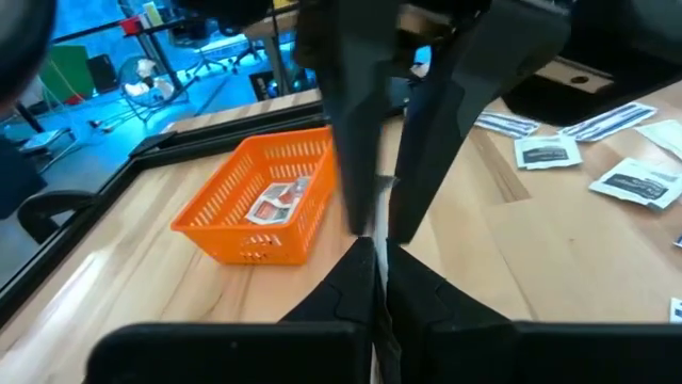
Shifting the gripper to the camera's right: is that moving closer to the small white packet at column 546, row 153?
yes

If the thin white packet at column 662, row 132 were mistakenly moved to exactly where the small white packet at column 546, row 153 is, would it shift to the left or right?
left

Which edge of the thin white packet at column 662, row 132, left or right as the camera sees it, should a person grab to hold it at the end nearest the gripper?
left

